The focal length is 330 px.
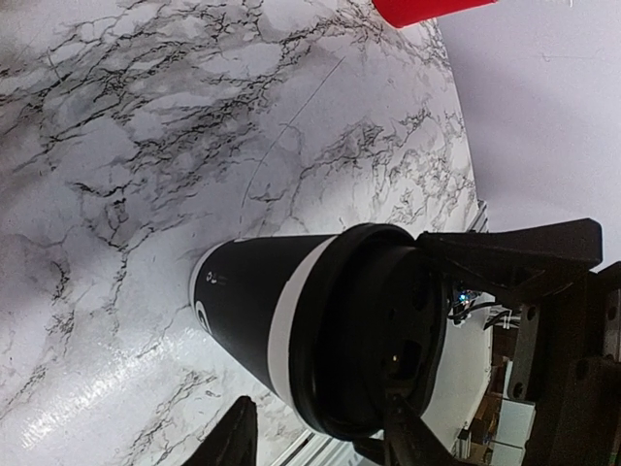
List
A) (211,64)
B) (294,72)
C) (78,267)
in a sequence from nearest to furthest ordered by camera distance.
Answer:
(78,267)
(211,64)
(294,72)

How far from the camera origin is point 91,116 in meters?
0.136

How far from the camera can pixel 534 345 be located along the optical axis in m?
0.127

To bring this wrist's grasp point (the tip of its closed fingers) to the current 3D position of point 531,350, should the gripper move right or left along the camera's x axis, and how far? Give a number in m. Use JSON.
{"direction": "right", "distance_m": 0.102}

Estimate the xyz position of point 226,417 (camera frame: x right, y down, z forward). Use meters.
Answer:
(-0.024, 0.048, 0.077)

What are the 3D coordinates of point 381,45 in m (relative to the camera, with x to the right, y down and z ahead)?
(0.075, -0.224, 0.329)

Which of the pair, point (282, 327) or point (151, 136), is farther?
point (151, 136)

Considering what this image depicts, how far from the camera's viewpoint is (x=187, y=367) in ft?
0.595

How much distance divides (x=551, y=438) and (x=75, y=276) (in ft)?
0.749

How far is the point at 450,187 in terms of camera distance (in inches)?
18.59

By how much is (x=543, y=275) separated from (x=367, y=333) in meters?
0.089

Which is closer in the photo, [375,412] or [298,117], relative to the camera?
[375,412]

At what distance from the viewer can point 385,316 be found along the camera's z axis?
97 mm

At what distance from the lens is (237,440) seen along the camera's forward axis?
71 millimetres

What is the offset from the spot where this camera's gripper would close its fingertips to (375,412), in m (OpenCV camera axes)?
(0.017, 0.001, -0.001)

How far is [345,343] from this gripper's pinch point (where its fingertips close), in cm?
2.4

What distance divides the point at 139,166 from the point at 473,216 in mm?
569

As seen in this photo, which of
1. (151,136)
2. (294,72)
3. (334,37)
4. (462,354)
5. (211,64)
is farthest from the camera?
(462,354)

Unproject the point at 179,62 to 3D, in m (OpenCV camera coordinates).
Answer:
(-0.084, -0.108, 0.169)

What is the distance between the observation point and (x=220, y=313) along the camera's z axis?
5.53 inches

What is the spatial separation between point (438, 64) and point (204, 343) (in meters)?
0.508

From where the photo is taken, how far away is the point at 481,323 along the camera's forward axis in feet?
2.187

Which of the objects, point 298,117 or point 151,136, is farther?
point 298,117

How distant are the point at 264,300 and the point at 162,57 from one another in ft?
0.512

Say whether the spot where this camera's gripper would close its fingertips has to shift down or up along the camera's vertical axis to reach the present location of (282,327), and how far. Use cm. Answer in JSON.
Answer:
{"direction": "up", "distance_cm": 2.5}

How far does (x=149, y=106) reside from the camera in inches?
6.26

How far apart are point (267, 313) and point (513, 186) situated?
65.3 cm
